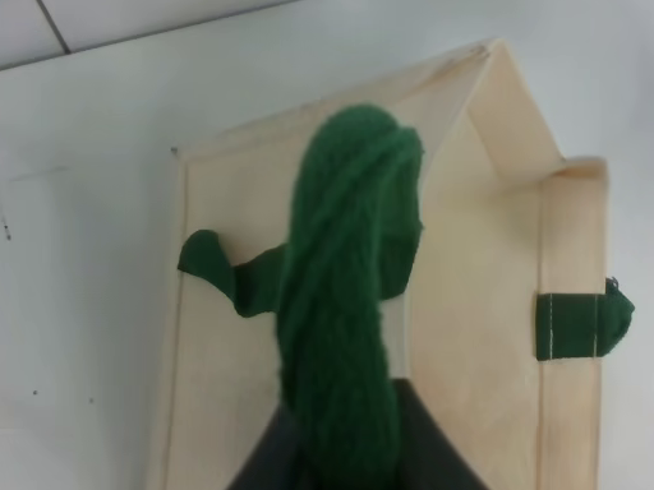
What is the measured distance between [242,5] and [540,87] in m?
0.208

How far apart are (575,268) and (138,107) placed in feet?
0.962

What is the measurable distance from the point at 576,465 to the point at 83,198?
34.0 cm

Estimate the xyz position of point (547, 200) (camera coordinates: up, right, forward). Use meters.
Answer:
(0.027, 0.134, 0.471)

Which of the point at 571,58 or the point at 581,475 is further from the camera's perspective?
the point at 571,58

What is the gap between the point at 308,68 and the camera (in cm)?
51.8

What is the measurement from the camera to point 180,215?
48.6 cm

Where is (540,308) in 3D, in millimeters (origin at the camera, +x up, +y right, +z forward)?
(-37, 126, 456)

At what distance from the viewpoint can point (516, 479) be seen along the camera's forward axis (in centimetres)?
43.7

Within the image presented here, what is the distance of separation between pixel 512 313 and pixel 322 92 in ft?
0.625

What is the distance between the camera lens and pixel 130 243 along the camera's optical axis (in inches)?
19.23

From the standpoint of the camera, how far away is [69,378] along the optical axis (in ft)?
1.540

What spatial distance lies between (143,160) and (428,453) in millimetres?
432

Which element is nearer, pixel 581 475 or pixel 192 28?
pixel 581 475

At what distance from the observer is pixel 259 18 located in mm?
524

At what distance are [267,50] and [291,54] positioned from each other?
16 mm

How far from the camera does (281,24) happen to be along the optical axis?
1.719 feet

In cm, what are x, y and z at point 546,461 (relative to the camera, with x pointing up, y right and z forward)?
(-12.4, 12.5, 44.6)

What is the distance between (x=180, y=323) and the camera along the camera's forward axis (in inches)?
18.46

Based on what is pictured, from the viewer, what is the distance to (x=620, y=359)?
48.4 centimetres
